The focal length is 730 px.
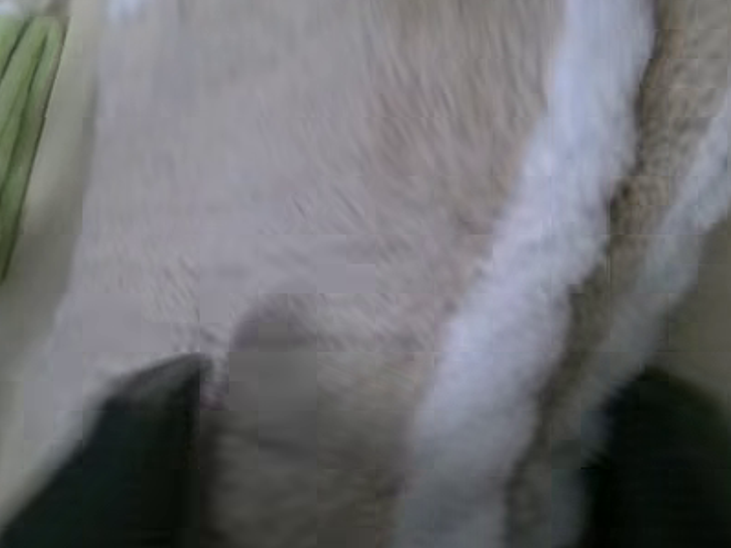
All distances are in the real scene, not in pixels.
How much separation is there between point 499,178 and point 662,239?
0.72 inches

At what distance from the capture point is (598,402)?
7.7cm

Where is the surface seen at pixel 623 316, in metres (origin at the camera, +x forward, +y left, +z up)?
(0.078, -0.027, -0.005)

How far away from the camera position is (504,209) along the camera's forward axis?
8.3 centimetres

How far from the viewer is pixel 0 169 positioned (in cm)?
34.4

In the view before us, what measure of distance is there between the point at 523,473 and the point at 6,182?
33.9cm

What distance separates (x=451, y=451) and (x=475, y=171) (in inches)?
1.25

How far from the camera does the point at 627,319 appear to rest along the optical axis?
0.256ft

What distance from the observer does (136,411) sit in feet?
0.249

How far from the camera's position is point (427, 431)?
78mm

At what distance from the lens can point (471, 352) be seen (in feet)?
0.256

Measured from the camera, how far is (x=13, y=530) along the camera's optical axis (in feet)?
0.211

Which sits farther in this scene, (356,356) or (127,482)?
(356,356)

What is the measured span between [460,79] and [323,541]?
0.058 metres

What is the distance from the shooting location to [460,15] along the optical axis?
9.1cm

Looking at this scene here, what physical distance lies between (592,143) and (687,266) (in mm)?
16

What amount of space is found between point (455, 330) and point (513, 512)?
0.020m

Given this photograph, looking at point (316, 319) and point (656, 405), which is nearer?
point (656, 405)

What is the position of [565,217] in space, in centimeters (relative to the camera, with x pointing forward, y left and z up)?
(7.8, -2.1, 0.6)

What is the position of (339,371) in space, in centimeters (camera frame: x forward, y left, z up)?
(9.4, 0.3, -1.3)
